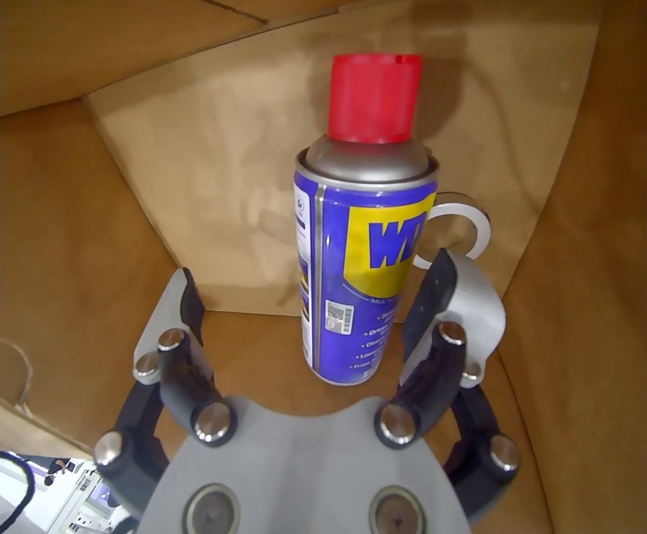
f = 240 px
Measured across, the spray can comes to 6 cm.
